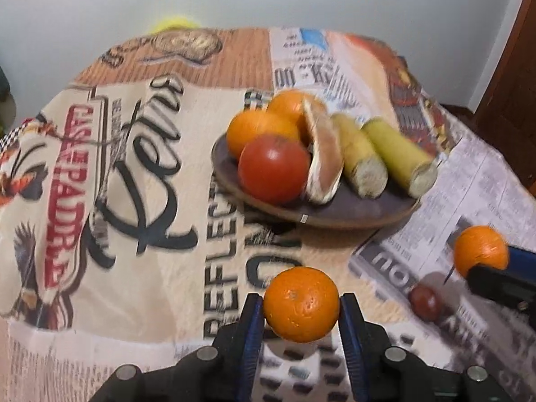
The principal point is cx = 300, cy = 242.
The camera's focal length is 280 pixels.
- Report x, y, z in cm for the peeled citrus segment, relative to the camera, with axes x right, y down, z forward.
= (1.8, -5.7, 21.1)
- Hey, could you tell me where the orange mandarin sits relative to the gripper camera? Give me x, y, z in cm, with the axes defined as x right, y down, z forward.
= (0.0, 2.9, 10.8)
